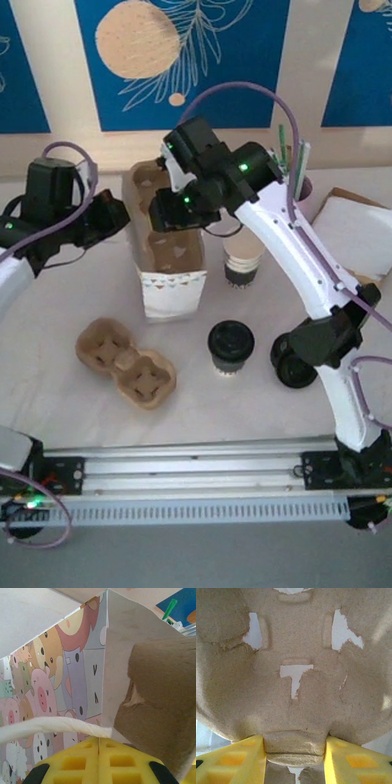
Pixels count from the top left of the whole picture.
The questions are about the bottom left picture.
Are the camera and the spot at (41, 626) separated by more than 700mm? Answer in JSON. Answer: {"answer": false}
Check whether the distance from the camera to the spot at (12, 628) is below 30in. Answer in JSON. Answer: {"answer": true}
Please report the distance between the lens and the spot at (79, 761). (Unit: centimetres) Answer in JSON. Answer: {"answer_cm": 7.0}
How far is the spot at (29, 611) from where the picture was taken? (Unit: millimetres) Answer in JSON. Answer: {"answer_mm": 381}
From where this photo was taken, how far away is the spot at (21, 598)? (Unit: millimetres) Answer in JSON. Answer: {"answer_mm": 374}
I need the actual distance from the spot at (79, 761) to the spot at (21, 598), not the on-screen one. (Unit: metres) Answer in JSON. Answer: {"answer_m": 0.424}
